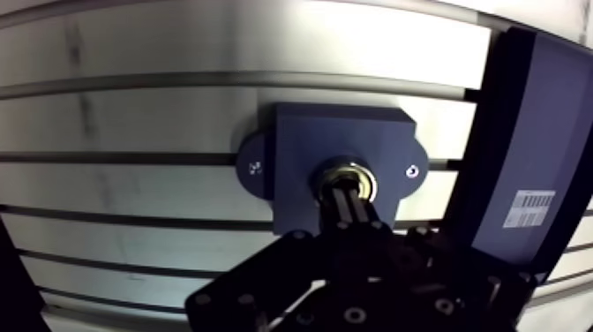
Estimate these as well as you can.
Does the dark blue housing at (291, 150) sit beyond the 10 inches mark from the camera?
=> nope
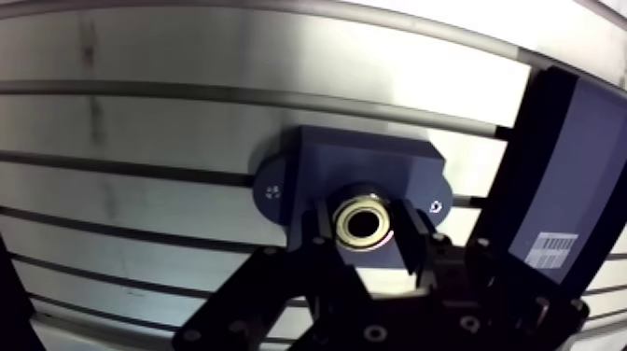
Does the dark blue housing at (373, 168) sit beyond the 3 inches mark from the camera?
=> yep
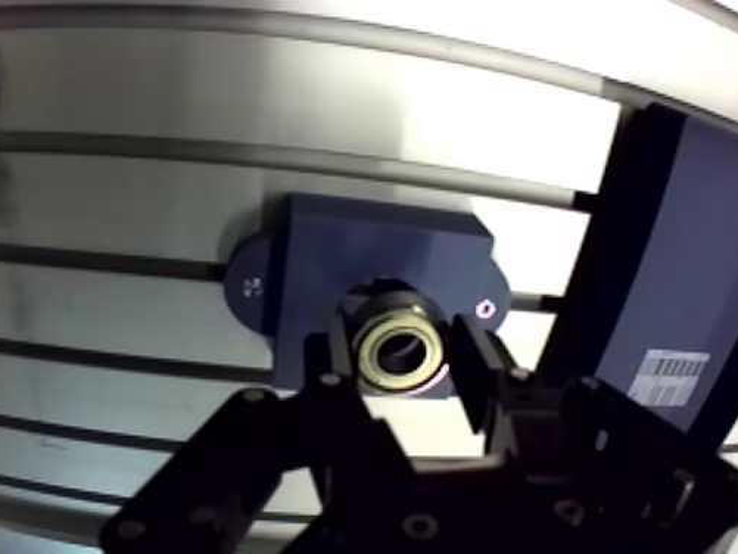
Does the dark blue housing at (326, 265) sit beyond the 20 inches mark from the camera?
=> nope
